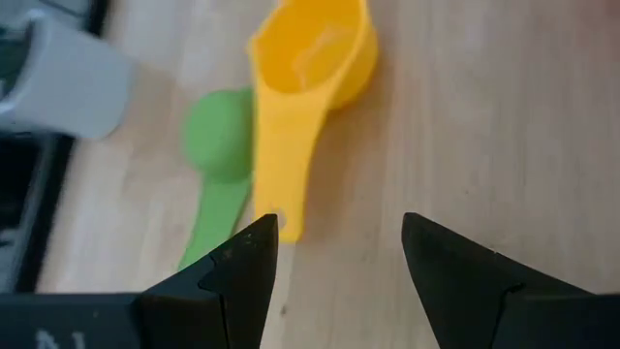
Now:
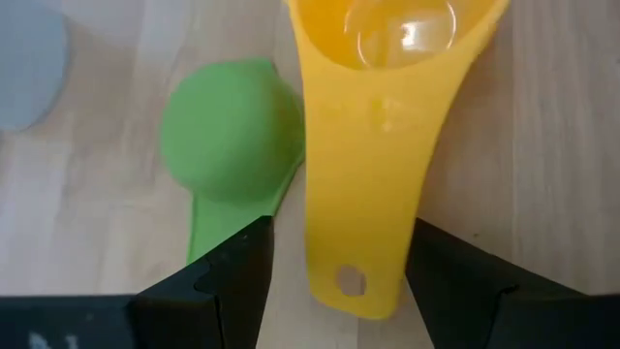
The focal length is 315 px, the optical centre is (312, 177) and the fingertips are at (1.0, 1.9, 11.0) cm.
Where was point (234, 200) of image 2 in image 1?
[225, 179]
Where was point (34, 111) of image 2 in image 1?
[110, 125]
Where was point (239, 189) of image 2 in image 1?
[226, 171]
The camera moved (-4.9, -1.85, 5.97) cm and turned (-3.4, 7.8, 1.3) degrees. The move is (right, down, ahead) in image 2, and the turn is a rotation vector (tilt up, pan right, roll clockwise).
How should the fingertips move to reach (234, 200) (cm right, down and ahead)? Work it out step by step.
Match in image 1: (225, 179)
Lens distortion: small
Corrected for the turn = (225, 179) rotated by (3.4, -7.8, -1.3) degrees = (176, 162)
Disparity in x = 176 - 234 = -58 px
Pixels from centre = 176 - 312 = -136 px
Depth = (focal length × move right - pixels from centre × move ahead) / disparity = (315 × (-4.9) - (-136) × 5.97) / (-58) = (-1543.5 - (-811.92)) / (-58) = -731.58 / (-58) = 12.6 cm
Right of the camera = (x - centre x) × depth / focal length = (234 - 312) × 12.6 / 315 = -3.1 cm
Down from the camera = (y - centre y) × depth / focal length = (200 - 177) × 12.6 / 315 = 0.9 cm
Offset = (right, down, depth) - fingertips = (-3.1, 0.9, 12.6) - (1.0, 1.9, 11.0) = (-4.1, -1.0, 1.6) cm
Between the fingers? no
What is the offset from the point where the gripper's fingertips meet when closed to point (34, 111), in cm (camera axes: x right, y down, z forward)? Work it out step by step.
Match in image 1: (110, 125)
Lens distortion: small
Corrected for the turn = (110, 125) rotated by (3.4, -7.8, -1.3) degrees = (39, 105)
Disparity in y = 105 - 111 = -6 px, too small to triangulate
Depth by eye ≈ 20.2 cm
Right of the camera ≈ -18.1 cm
Down from the camera ≈ -4.3 cm
Offset = (right, down, depth) - fingertips = (-18.1, -4.3, 20.2) - (1.0, 1.9, 11.0) = (-19.1, -6.2, 9.2) cm
Between the fingers? no
